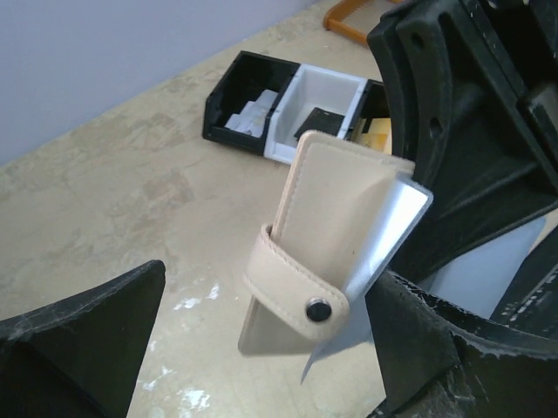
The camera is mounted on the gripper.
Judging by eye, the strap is one hundred twenty-seven millimetres from the camera.
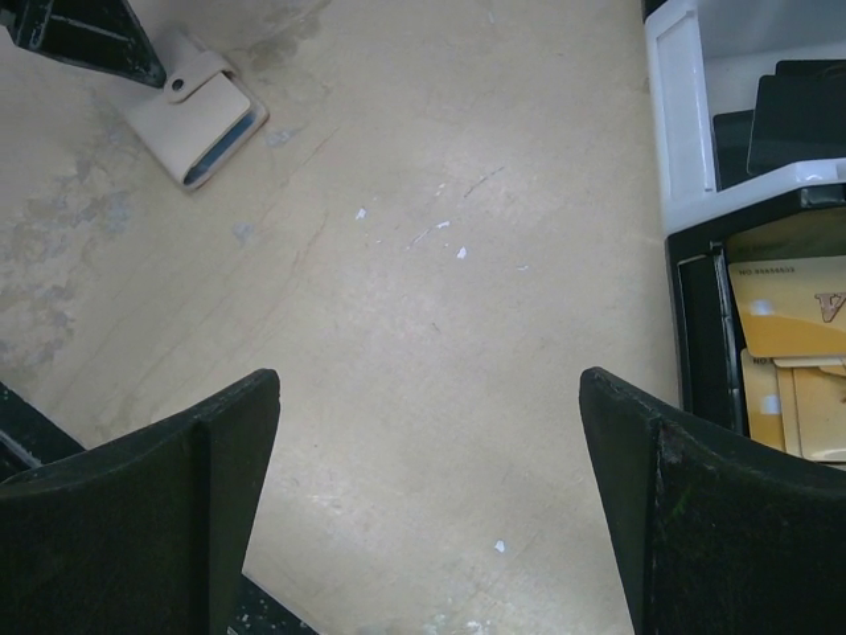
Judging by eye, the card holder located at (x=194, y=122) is three hundred forty-nine millimetres from the camera.
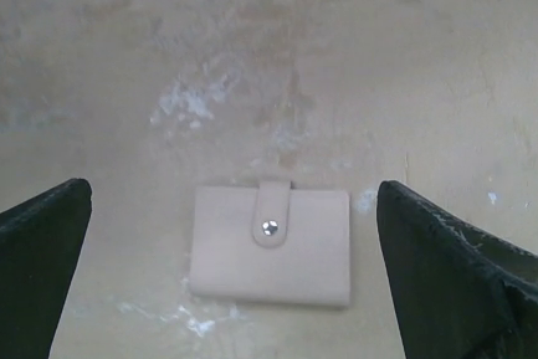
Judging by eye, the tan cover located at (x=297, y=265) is three hundred fourteen millimetres from the camera.
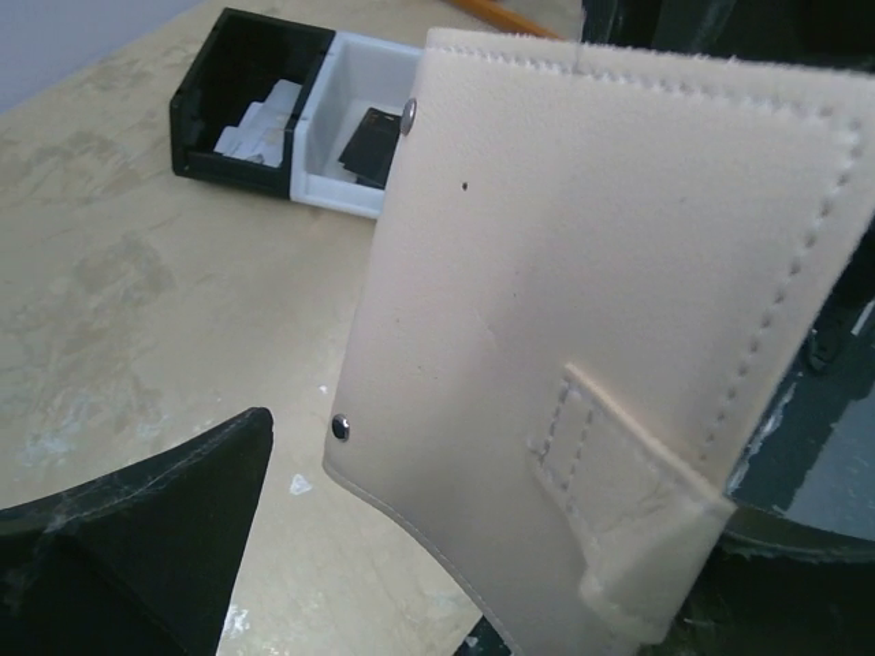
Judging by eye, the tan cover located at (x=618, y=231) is sixty-eight millimetres from the camera.
